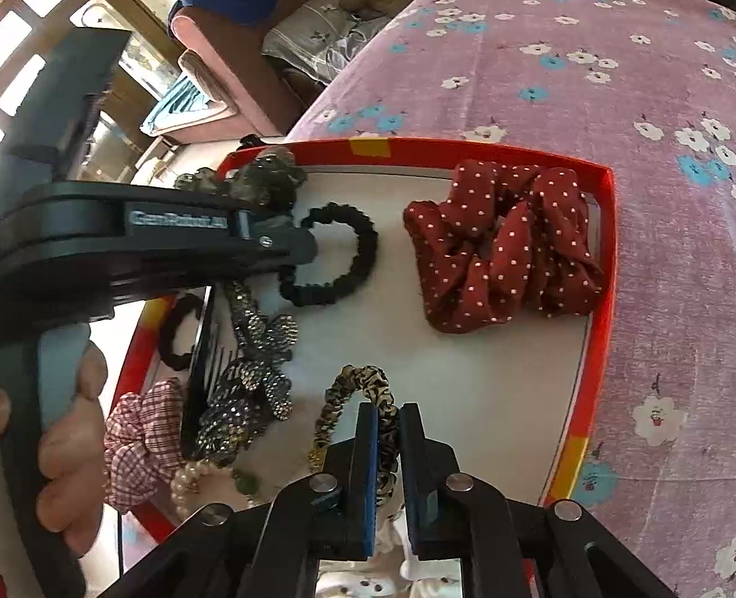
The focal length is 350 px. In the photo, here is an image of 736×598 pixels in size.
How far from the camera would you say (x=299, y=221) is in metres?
0.219

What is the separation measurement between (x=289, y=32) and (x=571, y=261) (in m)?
1.619

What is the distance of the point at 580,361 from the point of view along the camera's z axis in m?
0.129

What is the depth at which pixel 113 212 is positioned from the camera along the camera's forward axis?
68mm

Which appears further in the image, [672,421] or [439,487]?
[672,421]

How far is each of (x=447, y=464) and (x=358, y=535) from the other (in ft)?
0.106

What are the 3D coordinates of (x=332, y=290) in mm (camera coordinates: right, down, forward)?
(-18, -5, 184)

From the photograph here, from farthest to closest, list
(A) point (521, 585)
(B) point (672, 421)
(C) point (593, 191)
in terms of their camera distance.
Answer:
(C) point (593, 191) > (B) point (672, 421) > (A) point (521, 585)

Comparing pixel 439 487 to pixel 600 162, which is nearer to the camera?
pixel 439 487

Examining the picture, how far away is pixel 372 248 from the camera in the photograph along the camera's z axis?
7.35 inches

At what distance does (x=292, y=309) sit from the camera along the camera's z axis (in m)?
0.195

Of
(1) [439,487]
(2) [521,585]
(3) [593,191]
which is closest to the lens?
(2) [521,585]

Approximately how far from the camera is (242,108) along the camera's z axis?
1.556m

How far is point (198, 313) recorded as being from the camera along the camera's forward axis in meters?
0.223

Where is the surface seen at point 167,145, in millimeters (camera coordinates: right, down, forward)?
(-1685, -1309, 2410)

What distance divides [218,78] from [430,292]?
5.834ft

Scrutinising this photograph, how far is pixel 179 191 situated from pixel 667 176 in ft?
0.788

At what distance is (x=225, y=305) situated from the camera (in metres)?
0.172

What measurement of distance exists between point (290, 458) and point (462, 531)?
12.0 cm

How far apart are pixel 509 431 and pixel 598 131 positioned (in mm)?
193

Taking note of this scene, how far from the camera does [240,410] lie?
147mm

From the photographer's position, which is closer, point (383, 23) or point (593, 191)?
point (593, 191)

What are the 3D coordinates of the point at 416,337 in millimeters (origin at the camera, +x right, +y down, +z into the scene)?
(22, 18, 162)
